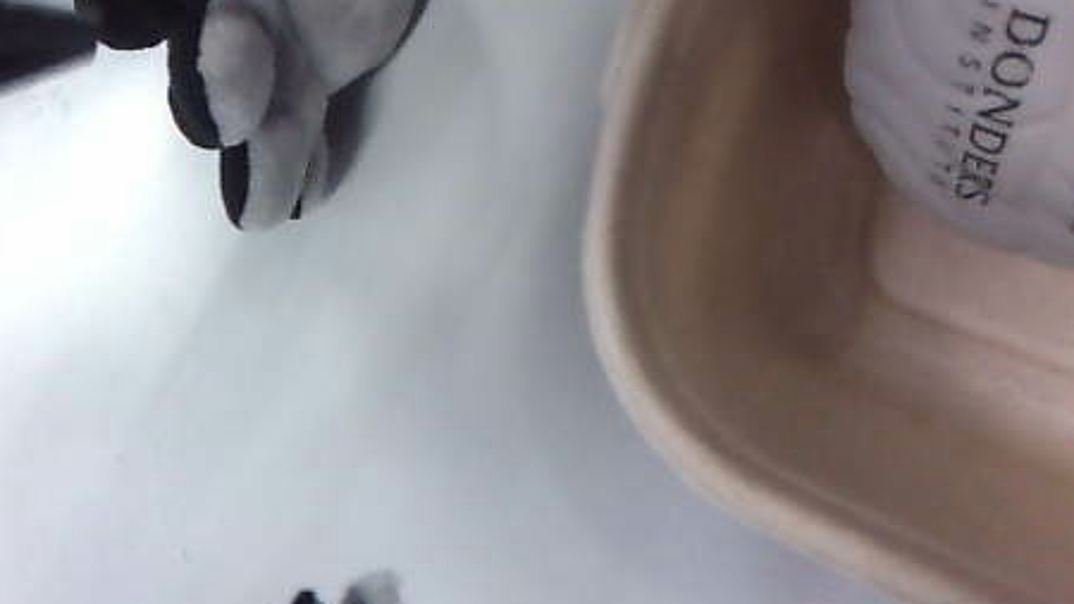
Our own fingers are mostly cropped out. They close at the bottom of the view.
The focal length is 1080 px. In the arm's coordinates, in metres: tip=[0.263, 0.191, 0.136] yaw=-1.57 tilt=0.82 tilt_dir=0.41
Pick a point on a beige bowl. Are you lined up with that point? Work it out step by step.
Beige bowl: pixel (927, 407)
Spot straight below the gripper: (628, 495)
Gap right in the picture: about 0.050 m
Gap up in the picture: about 0.017 m
Picture right, in the arm's axes = (cos(yaw), sin(yaw)) = (cos(-1.57), sin(-1.57)) = (0.001, -1.000)
Picture up, in the arm's axes = (-sin(yaw), cos(yaw)) = (1.000, 0.001)
Move = gap right * picture right + gap up * picture up = 0.050 * (0.001, -1.000) + 0.017 * (1.000, 0.001) = (0.017, -0.050) m
Target = tip + move = (0.263, 0.191) + (0.017, -0.050) = (0.280, 0.141) m
Distance to move = sqrt(0.017^2 + (-0.050)^2) = 0.053 m
Lined up (within 0.02 m)? 0.053 >= 0.02, so no
